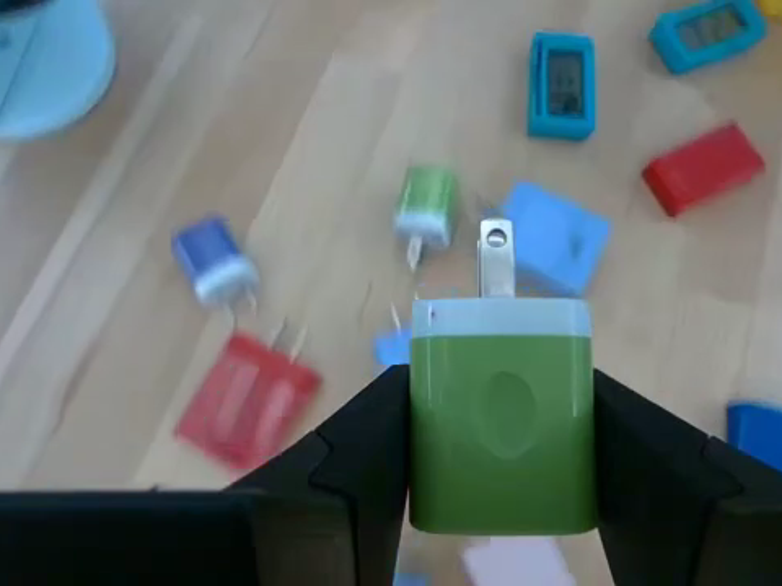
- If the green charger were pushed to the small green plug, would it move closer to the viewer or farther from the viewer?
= farther
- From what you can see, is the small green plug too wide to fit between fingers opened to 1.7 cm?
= yep
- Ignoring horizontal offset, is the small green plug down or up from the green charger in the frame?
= up
